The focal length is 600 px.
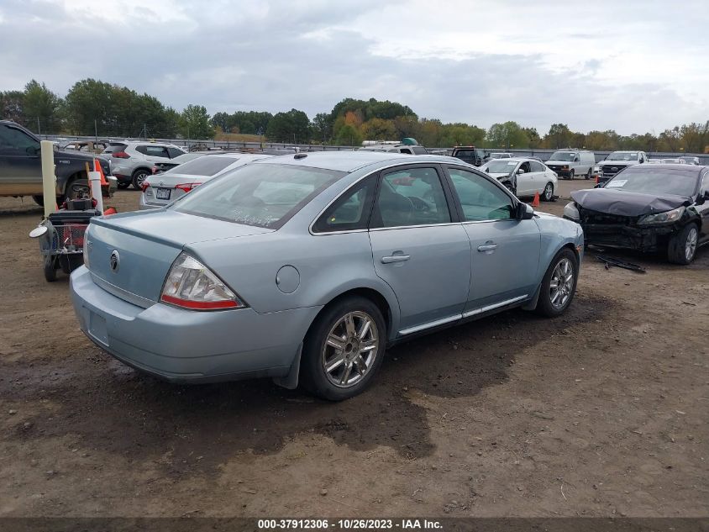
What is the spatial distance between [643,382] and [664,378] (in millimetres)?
237

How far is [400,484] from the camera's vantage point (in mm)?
3139

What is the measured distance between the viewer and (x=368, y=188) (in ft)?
14.0

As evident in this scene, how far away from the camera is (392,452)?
11.4 feet

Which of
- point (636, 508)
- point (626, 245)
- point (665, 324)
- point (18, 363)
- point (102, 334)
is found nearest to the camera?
point (636, 508)

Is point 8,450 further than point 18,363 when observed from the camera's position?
No

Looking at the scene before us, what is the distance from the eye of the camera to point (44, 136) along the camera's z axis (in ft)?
134

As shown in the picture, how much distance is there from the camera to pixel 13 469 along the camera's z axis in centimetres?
316

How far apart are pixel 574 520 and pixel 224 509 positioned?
1690 millimetres

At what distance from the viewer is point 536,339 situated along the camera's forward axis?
5528mm

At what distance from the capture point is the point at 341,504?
2963 millimetres

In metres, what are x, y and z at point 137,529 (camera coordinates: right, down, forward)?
(-0.98, 1.19, 2.73)

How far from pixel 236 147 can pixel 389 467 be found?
46.9m

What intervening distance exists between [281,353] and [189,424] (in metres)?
0.75

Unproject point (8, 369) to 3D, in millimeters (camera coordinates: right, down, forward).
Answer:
(-2566, 767, 4467)

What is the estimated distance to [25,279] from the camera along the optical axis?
24.3ft

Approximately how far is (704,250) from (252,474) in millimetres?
10679

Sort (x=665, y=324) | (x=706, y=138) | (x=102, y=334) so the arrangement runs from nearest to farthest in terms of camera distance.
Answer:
(x=102, y=334), (x=665, y=324), (x=706, y=138)

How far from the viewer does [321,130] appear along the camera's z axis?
76997mm

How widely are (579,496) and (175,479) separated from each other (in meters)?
2.09

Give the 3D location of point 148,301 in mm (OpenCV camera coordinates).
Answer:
(-1185, 203, 3458)

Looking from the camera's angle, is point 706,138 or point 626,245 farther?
point 706,138

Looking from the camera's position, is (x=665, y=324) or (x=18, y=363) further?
(x=665, y=324)
